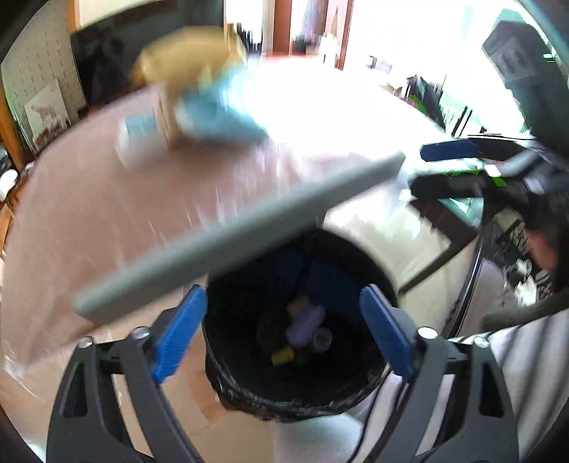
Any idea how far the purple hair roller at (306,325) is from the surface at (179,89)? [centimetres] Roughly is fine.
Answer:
~38 cm
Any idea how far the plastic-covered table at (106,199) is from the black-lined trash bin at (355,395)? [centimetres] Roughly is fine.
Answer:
~32 cm
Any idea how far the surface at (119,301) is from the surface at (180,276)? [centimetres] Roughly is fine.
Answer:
~5 cm
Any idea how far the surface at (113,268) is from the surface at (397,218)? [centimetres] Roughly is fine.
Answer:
~142 cm
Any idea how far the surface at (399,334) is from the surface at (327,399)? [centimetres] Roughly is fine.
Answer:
~18 cm
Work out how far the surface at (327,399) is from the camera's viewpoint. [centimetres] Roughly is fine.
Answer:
~18 cm
